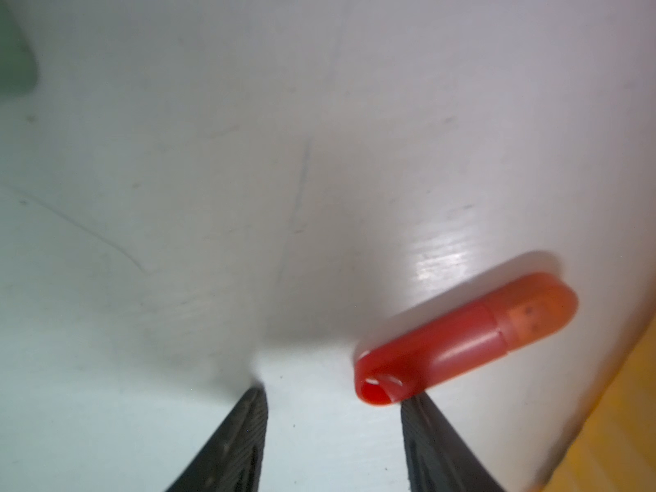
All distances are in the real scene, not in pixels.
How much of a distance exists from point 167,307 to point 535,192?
98mm

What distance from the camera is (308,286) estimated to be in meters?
0.076

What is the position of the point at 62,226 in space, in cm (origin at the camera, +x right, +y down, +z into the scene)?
(-6.4, -0.4, 6.8)

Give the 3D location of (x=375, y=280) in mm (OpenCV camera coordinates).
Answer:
(13, 9, 74)

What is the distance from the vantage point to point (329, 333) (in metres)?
0.083

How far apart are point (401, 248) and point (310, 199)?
2.5cm

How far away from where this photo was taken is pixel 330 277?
0.074 m

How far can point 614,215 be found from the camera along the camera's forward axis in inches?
2.46

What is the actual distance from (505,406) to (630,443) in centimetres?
3.1

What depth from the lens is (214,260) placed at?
7.2 centimetres

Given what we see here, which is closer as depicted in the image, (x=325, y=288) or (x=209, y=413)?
(x=325, y=288)

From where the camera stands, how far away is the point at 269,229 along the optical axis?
0.068 m

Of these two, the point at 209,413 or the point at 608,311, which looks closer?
the point at 608,311

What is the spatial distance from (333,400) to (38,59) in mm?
109

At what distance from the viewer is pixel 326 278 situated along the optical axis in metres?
0.074

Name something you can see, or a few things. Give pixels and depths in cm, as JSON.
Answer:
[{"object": "red flash drive", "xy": [467, 336], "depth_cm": 7.4}]

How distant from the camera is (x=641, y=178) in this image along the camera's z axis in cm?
5.8
